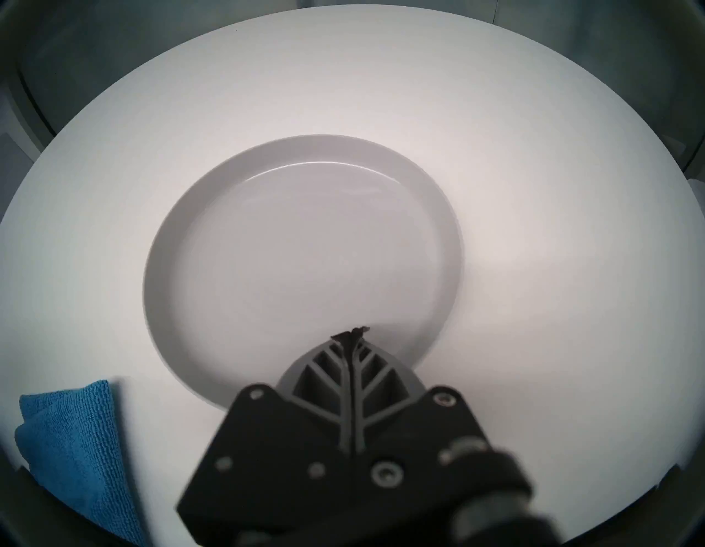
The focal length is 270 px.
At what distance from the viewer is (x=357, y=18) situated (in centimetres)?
38.8

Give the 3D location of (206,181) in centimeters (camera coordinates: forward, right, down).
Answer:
(18.4, -10.2, -6.2)

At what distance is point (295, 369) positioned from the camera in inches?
3.62

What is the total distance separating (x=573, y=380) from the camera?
12.3 cm

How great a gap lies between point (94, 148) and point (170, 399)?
0.329 metres

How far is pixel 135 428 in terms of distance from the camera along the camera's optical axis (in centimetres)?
12.3

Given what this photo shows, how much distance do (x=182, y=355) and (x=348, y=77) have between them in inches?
12.01

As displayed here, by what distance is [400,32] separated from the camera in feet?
1.140

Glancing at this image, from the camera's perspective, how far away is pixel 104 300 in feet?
0.532

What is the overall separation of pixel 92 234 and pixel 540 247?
34.4 centimetres

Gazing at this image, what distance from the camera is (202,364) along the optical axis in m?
0.134

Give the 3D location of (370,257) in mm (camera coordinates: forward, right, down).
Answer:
(165, 13, -6)

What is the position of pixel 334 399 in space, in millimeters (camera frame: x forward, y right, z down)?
(81, -4, 41)

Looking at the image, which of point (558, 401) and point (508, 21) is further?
point (508, 21)

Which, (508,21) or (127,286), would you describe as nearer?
(127,286)

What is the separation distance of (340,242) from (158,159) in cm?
20.5

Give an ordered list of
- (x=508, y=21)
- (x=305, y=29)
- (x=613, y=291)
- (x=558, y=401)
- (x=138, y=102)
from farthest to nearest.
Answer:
(x=508, y=21), (x=305, y=29), (x=138, y=102), (x=613, y=291), (x=558, y=401)

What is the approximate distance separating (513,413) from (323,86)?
0.323m

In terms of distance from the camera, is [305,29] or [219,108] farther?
[305,29]

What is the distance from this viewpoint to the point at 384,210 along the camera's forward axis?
0.586 ft

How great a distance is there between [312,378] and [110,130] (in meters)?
0.404

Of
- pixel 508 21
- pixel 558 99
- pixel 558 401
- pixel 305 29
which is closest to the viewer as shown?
pixel 558 401

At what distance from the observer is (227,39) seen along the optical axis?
0.387m
